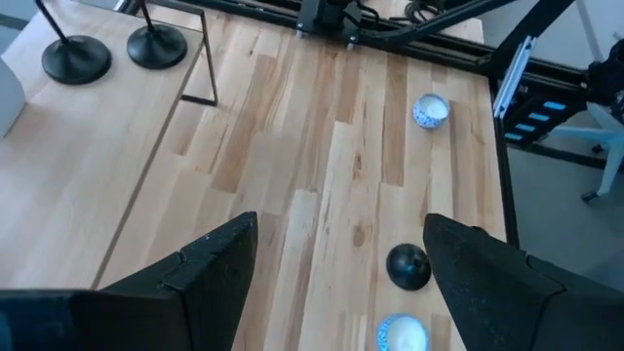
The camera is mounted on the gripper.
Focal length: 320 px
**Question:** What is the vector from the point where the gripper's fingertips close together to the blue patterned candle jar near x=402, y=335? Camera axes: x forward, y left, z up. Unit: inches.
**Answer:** (11.9, -4.2, -7.4)

